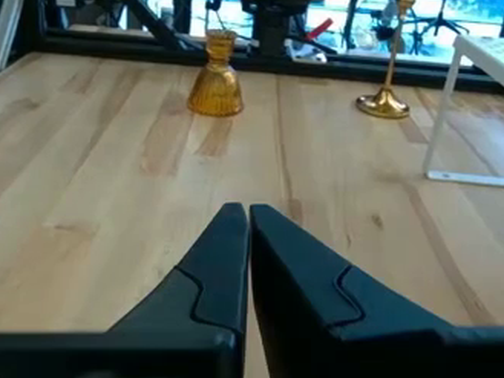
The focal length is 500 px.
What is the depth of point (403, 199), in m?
0.438
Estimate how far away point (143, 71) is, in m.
0.713
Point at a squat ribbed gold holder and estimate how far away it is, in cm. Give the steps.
Location: (215, 97)
Opposite edges: (215, 31), (215, 115)
Apparent span = 115 - 31 = 84 px
Real span ≈ 9.7 cm
Distance from the camera = focal length * real span / apparent span = 500 * 9.7 / 84 = 57.7 cm
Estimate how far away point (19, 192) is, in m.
0.412
